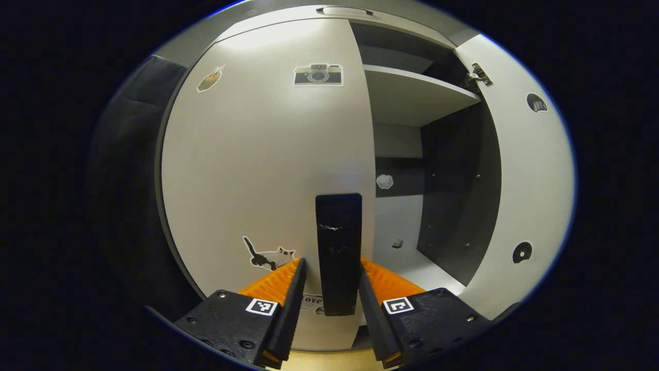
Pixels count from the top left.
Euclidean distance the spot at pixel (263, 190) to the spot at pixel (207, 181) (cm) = 6.5
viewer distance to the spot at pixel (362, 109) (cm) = 13.2
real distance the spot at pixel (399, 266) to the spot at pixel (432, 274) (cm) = 10.1
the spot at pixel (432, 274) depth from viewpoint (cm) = 30.5
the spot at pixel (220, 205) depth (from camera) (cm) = 13.6
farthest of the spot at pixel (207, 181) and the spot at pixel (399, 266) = spot at pixel (399, 266)
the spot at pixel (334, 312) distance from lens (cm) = 11.5
